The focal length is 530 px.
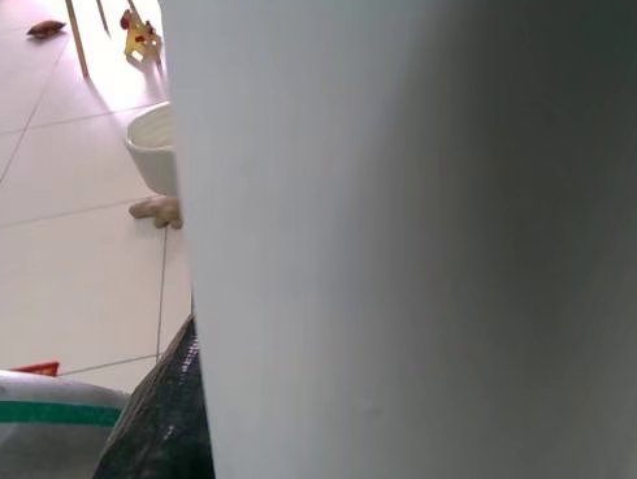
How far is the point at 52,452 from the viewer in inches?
10.80

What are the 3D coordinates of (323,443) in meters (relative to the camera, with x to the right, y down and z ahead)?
(0.001, 0.024, 0.062)

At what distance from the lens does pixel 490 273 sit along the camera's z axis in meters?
0.052

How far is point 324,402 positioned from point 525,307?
0.081 feet

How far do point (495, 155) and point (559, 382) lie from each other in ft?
0.091

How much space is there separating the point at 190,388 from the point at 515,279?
0.042 metres

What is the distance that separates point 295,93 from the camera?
49 millimetres

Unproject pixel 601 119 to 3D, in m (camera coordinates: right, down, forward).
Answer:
(0.025, -0.011, 0.046)

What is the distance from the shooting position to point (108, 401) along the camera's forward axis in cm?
29.5

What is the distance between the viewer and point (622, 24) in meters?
0.043

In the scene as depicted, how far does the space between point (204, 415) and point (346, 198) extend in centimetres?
3.4

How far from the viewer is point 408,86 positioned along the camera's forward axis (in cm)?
4.6

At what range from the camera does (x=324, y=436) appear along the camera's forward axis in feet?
0.204

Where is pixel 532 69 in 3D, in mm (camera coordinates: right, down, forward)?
(18, -15, 45)

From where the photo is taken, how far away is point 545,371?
0.057m

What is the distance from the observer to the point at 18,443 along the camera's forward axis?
272 millimetres

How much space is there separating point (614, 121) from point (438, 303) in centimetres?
2.3

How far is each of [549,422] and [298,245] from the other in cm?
3.6
